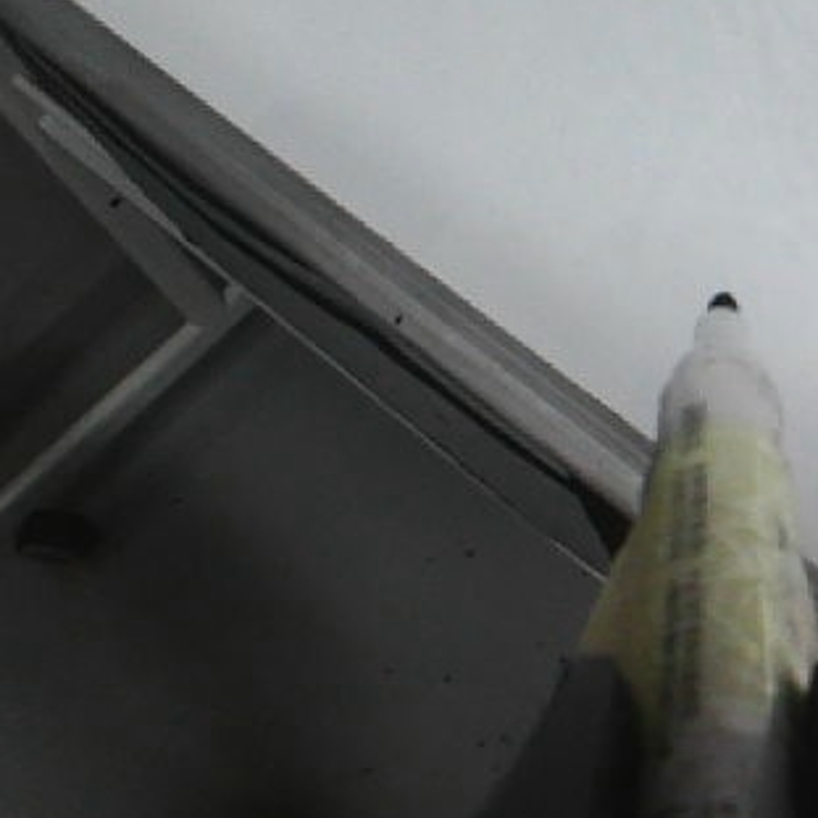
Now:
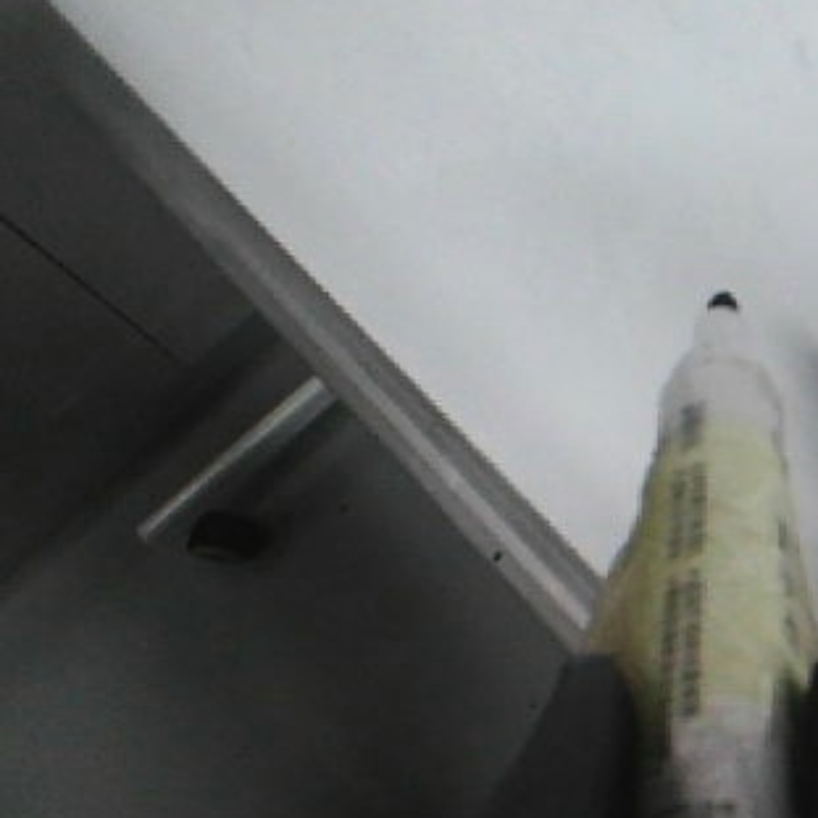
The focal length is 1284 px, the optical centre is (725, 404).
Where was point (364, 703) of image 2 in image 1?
[211, 688]
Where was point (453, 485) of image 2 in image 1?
[351, 267]
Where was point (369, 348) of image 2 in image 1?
[266, 161]
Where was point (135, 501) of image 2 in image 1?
out of view
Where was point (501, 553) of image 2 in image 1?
[397, 318]
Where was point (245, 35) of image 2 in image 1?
out of view
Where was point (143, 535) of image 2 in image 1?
out of view
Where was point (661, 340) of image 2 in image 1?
[533, 97]
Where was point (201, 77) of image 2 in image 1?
out of view
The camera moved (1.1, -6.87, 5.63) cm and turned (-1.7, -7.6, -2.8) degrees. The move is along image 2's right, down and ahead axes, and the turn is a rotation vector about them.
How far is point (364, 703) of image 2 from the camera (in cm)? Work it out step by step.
Same point in image 1: (211, 688)
Lens distortion: small
With the camera's turn undone = (211, 688) rotated by (1.7, 7.6, 2.8) degrees = (390, 617)
Disparity in y = 617 - 703 = -86 px
Pixels from centre = 617 - 404 = 213 px
Depth = (focal length * move down - pixels from centre * move ahead) / disparity = (1284 * (-6.87) - 213 * 5.63) / (-86) = (-8821.08 - 1199.19) / (-86) = -10020.27 / (-86) = 116.5 cm
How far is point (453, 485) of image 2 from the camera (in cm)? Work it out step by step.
Same point in image 1: (351, 267)
Lens distortion: small
With the camera's turn undone = (351, 267) rotated by (1.7, 7.6, 2.8) degrees = (537, 219)
Disparity in y = 219 - 485 = -266 px
Pixels from centre = 219 - 404 = -185 px
Depth = (focal length * move down - pixels from centre * move ahead) / disparity = (1284 * (-6.87) - (-185) * 5.63) / (-266) = (-8821.08 - (-1041.55)) / (-266) = -7779.53 / (-266) = 29.2 cm
